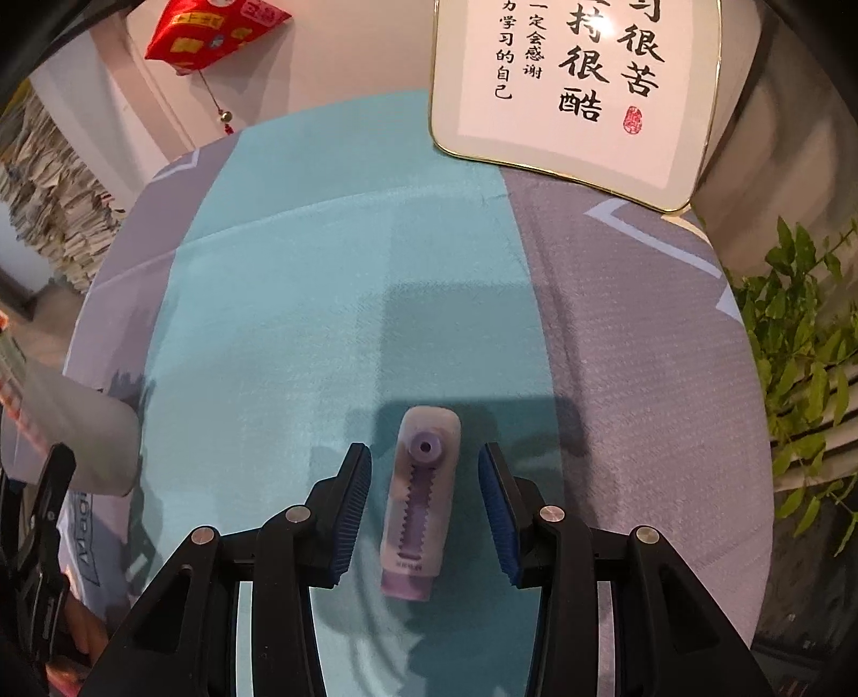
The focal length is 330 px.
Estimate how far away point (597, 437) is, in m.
0.131
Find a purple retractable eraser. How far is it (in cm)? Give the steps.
Position in the image: (421, 510)
Opposite edges: (387, 498), (452, 507)
Size in pixels = √((452 - 387)² + (507 - 498)²) = 66 px
Physical size ≈ 2.4 cm
Distance = focal length · physical size / size in pixels = 330 · 2.4 / 66 = 12.0 cm
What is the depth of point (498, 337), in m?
0.151
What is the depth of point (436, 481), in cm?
11.8
